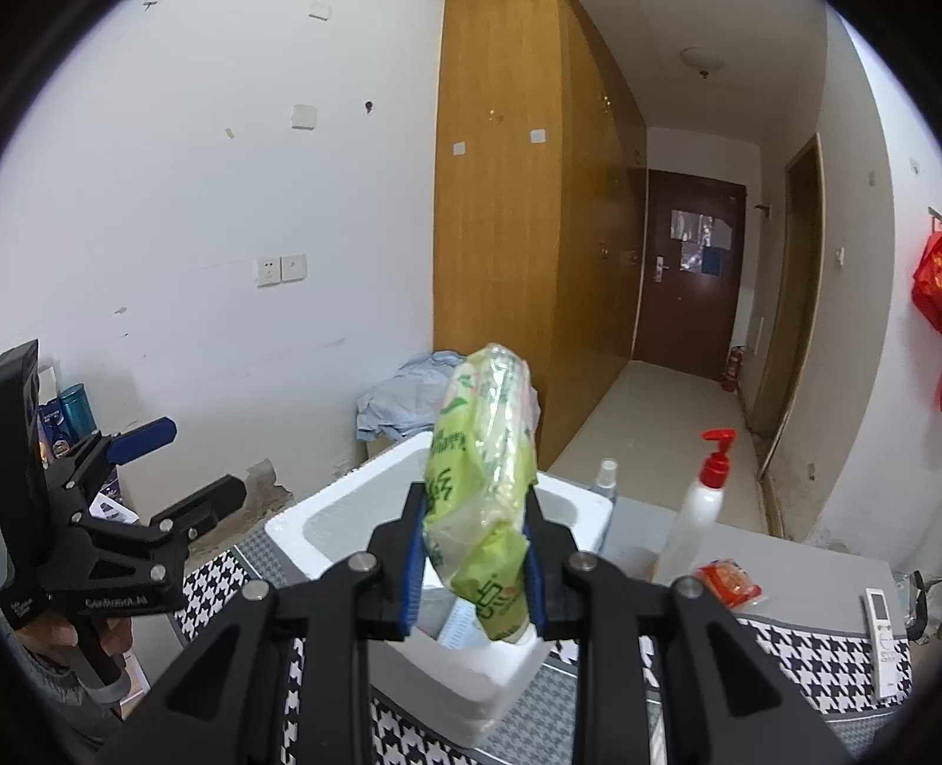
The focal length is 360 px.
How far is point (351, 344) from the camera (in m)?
1.28
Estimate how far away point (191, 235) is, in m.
0.67
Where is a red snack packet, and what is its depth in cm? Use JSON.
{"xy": [730, 583], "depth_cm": 28.8}
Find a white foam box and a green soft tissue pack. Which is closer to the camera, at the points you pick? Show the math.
White foam box: pixel (330, 530), depth ≈ 23.2 cm
Green soft tissue pack: pixel (483, 471), depth ≈ 9.7 cm
Compare the depths: 9.7 < 23.2
Answer: green soft tissue pack
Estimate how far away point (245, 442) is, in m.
1.00
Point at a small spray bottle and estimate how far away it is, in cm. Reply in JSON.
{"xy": [607, 477], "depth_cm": 34.3}
